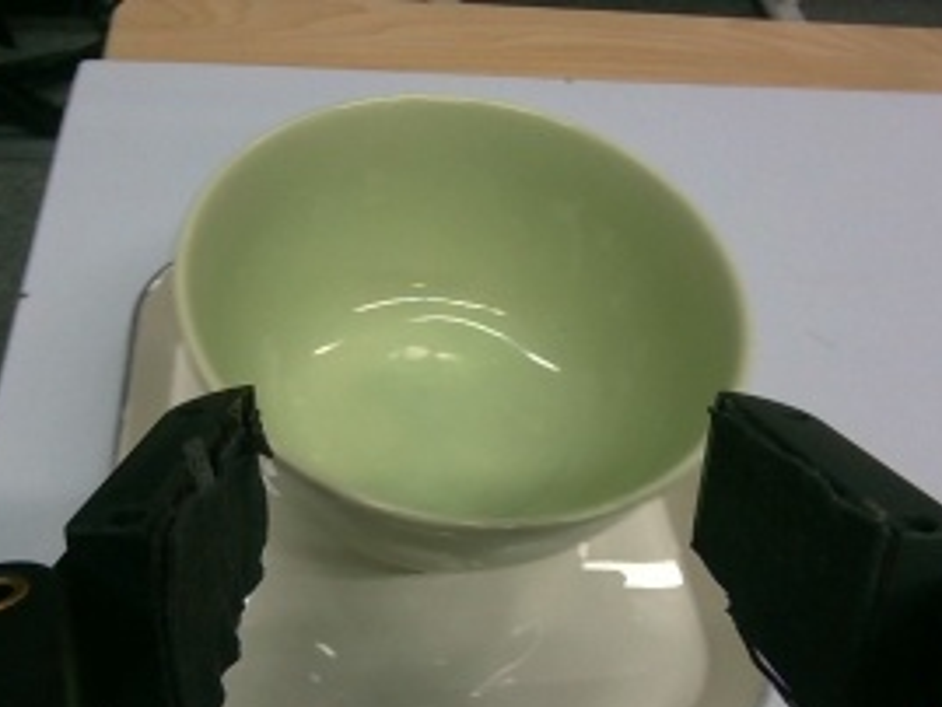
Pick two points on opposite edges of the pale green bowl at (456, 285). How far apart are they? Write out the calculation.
True size ≈ 11.4 cm
Edge pixels: (276, 452), (649, 172)
Size in the image = √((649 - 276)² + (452 - 172)²) = 466 px
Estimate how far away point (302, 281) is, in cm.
19.9
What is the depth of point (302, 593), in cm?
18.4
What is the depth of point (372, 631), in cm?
18.0
